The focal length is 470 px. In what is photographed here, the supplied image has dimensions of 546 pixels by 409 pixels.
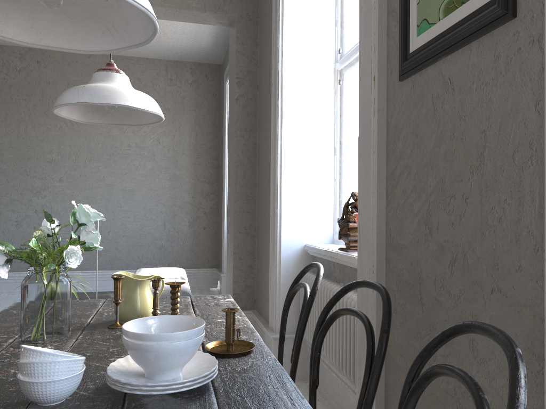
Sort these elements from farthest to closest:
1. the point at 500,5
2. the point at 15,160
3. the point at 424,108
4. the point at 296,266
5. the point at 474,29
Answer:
the point at 15,160
the point at 296,266
the point at 424,108
the point at 474,29
the point at 500,5

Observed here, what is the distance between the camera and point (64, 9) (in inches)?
38.2

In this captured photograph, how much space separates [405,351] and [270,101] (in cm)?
247

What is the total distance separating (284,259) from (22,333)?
1.92 meters

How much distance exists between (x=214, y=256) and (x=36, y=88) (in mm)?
3328

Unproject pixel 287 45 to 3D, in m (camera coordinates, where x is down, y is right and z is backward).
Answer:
(-1.06, -0.04, -3.15)

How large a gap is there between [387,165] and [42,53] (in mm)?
6332

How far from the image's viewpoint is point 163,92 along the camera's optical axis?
6771mm

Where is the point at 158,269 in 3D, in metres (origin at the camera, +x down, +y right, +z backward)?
(0.71, -1.47, -5.16)

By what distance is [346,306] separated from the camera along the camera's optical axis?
90.0 inches

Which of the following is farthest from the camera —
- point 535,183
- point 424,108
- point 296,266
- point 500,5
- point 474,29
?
point 296,266

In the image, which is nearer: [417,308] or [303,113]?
[417,308]

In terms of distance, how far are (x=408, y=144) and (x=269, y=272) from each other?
6.63 ft

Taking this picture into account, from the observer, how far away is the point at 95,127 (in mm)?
6531

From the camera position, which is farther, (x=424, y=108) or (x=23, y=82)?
(x=23, y=82)

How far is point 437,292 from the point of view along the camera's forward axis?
1302mm

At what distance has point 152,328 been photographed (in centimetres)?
112

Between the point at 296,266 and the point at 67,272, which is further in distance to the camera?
the point at 67,272

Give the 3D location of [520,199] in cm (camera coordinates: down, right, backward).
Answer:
(-1, 48, -100)

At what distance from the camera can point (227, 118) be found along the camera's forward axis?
242 inches

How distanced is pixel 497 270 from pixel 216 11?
3550 millimetres

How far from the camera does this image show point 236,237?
3.96 m

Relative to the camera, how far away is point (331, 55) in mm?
3230
